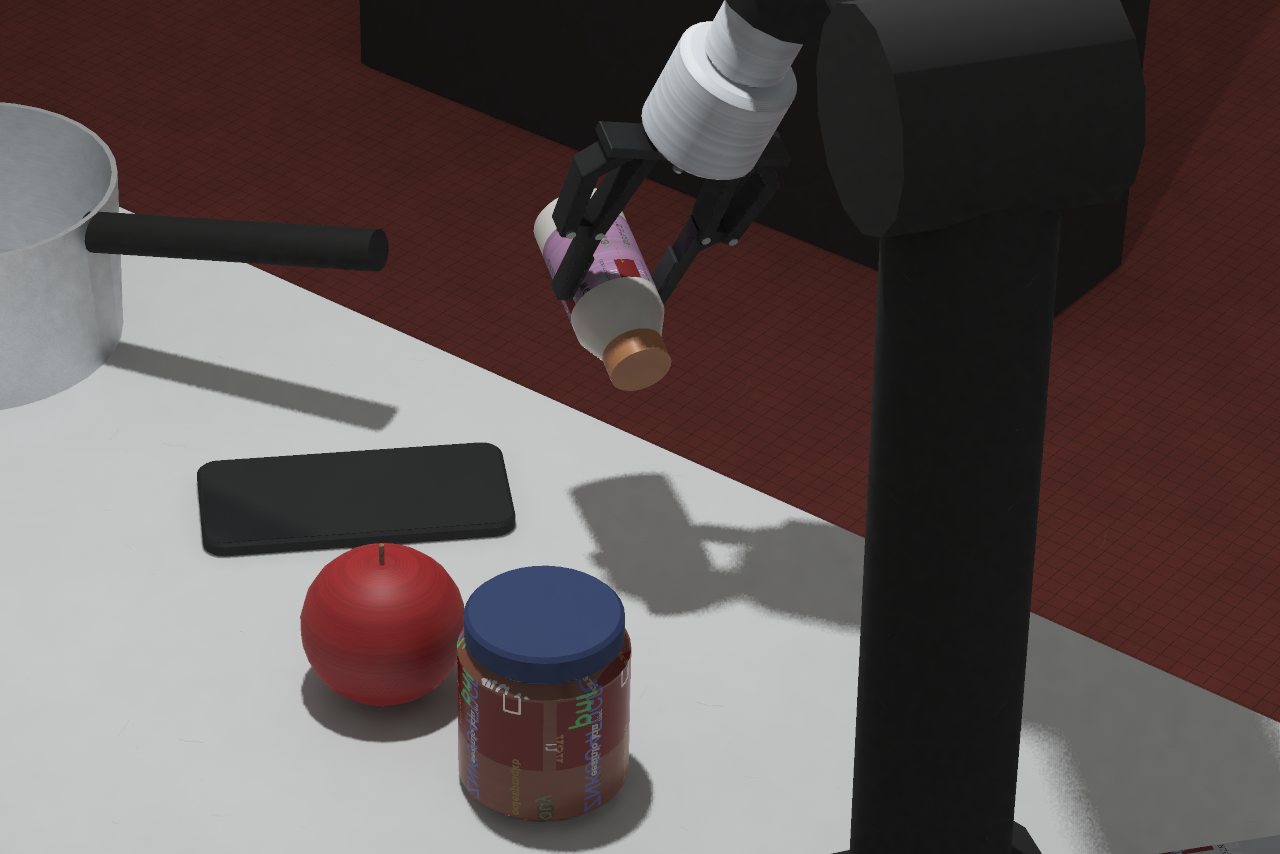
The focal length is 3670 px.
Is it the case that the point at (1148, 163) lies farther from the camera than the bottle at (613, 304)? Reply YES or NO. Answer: YES.
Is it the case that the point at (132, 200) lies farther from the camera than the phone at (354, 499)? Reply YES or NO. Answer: YES.
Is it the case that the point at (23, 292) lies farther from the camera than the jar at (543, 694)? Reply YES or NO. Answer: YES.
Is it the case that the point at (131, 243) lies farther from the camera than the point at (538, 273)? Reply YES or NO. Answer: NO.
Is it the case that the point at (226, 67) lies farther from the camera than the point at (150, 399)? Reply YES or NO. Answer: YES.
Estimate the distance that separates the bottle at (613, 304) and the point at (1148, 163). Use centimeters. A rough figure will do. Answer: Approximately 192 centimetres.
